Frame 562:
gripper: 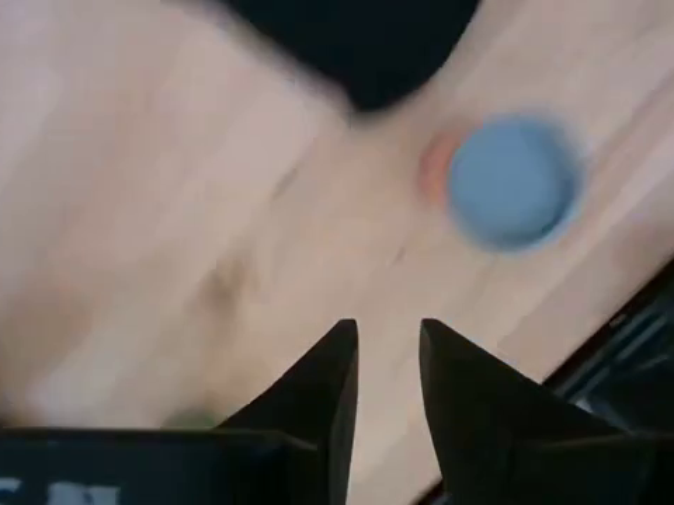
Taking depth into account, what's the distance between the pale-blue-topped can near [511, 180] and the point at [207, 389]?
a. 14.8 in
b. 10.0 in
b.
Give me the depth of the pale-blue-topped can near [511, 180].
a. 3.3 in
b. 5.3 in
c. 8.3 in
c.
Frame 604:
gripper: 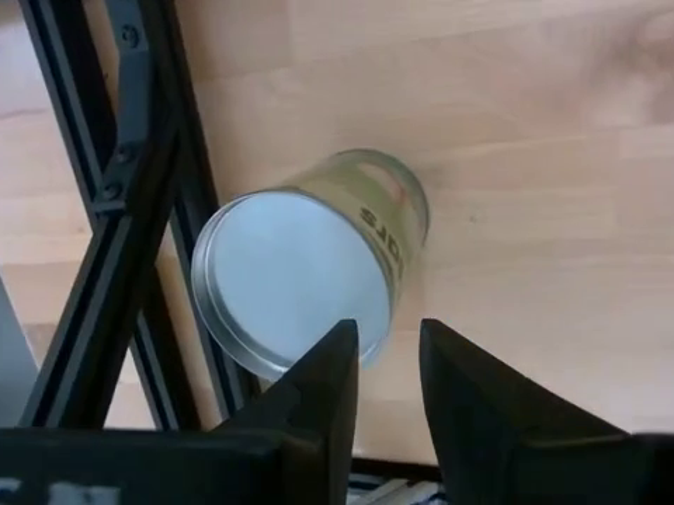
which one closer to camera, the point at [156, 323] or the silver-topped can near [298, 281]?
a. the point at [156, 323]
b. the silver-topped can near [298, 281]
b.
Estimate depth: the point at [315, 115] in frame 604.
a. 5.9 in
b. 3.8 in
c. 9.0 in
c.
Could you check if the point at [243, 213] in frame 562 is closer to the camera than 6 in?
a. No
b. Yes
a.
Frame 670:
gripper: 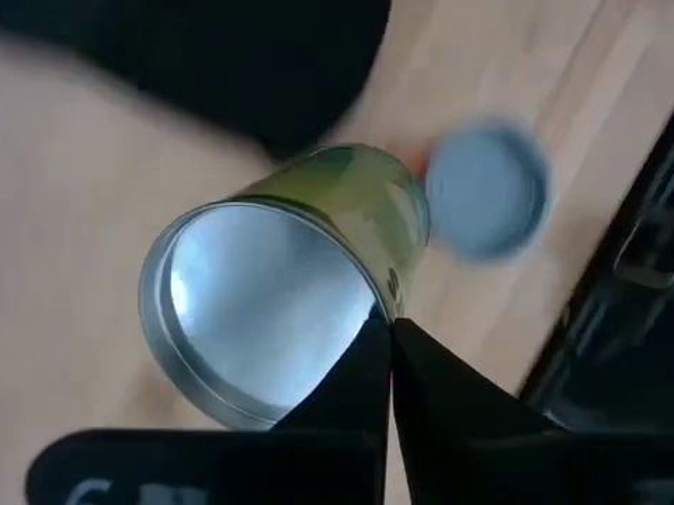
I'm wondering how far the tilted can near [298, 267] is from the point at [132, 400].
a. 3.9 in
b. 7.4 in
b.
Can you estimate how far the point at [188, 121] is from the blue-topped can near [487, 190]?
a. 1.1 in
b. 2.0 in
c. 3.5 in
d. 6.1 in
d.
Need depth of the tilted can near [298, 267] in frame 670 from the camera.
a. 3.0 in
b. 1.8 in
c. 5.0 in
c.
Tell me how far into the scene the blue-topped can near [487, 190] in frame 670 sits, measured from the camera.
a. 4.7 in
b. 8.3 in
b.
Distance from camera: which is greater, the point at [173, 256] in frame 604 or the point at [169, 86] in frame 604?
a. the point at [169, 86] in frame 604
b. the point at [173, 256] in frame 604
b.
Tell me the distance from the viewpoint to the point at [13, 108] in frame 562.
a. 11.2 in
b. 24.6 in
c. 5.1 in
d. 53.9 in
a.
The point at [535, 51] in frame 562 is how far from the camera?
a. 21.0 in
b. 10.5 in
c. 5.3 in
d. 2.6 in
b.
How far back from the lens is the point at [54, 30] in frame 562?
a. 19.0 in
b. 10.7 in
b.
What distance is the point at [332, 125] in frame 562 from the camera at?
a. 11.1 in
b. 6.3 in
a.
